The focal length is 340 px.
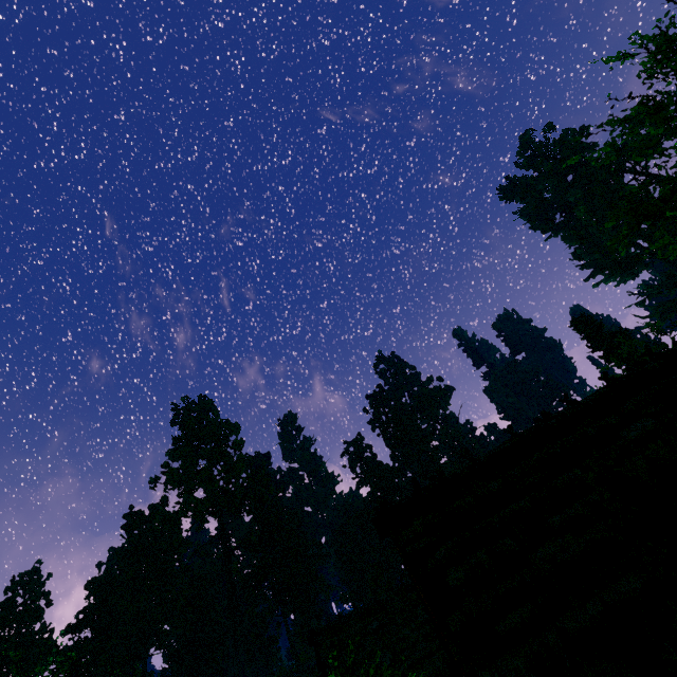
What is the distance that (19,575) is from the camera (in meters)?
49.0

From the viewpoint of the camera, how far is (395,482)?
65.6 m

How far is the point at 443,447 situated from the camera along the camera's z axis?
77188 millimetres

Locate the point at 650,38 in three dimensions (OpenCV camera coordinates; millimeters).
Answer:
(10138, -9759, 11016)

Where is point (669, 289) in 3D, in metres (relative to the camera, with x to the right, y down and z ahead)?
(65.67, -9.77, 67.25)

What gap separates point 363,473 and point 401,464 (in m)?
12.2

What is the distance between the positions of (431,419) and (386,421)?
939 centimetres

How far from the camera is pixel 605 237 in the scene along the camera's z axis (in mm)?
62000

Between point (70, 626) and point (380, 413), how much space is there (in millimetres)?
55753

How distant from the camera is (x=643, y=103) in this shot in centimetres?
1252

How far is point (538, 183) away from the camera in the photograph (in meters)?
70.2

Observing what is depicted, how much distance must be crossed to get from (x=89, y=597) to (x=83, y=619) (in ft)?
11.4

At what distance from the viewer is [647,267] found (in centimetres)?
6700

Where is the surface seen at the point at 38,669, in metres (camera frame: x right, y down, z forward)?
(-18.65, 20.55, 21.05)

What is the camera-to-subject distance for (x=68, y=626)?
42625 millimetres

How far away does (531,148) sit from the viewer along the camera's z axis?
7525 centimetres
